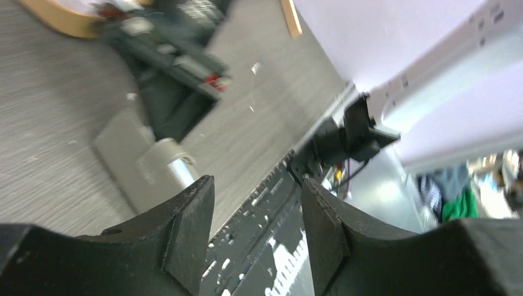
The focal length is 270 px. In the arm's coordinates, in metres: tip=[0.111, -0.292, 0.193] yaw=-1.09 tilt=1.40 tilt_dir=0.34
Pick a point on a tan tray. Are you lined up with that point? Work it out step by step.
Tan tray: at (68, 21)
Going straight down, the gripper lands at: (150, 228)
Offset right in the picture ≈ -0.125 m
Offset up in the picture ≈ 0.180 m
Picture right, in the arm's axes = (cos(yaw), sin(yaw)) = (cos(-1.09), sin(-1.09)) = (0.462, -0.887)
Picture up, in the arm's axes = (-sin(yaw), cos(yaw)) = (0.887, 0.462)
Move = offset right * picture right + offset up * picture up = -0.125 * (0.462, -0.887) + 0.180 * (0.887, 0.462) = (0.102, 0.194) m
Target = tip + move = (0.111, -0.292) + (0.102, 0.194) = (0.213, -0.098) m
Distance to move = sqrt(0.102^2 + 0.194^2) = 0.219 m
Lined up (within 0.02 m)? 0.219 >= 0.02, so no
